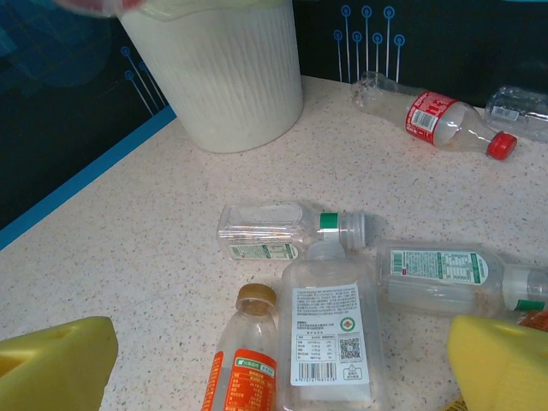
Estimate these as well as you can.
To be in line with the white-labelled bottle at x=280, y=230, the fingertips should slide 0.3 centimetres to the right.
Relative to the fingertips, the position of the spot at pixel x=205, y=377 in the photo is lower.
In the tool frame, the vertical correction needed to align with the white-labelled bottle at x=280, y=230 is 10.7 centimetres down.
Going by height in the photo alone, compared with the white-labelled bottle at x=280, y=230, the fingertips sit lower.
